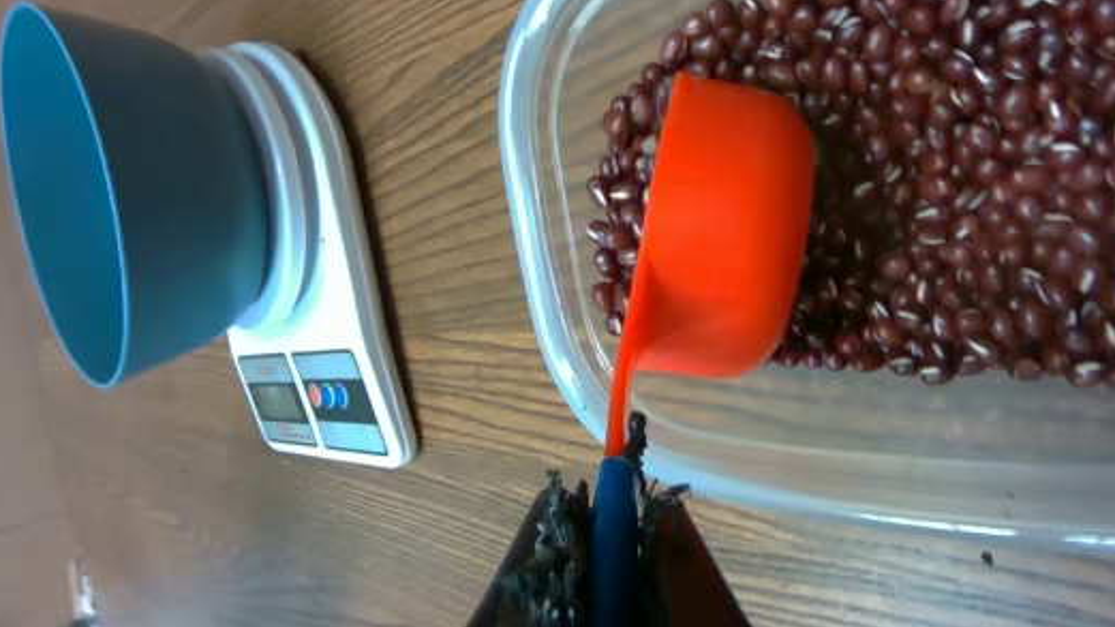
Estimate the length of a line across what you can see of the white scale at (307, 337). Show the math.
Real size ≈ 21.4 cm
Opposite edges: (242, 44), (337, 459)
Size in the image = √((337 - 242)² + (459 - 44)²) = 426 px
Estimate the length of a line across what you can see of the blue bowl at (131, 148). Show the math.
Real size ≈ 13.7 cm
Opposite edges: (101, 21), (177, 353)
Size in the image = √((177 - 101)² + (353 - 21)²) = 341 px
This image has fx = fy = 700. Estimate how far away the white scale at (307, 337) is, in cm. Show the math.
Depth = focal length · real size / size in the image = 700 · 21.4 / 426 = 35.2 cm
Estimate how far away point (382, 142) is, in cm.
31.8
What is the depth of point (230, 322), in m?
0.327
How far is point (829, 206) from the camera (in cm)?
16.8
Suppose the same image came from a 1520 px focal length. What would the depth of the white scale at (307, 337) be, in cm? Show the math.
Depth = focal length · real size / size in the image = 1520 · 21.4 / 426 = 76.4 cm
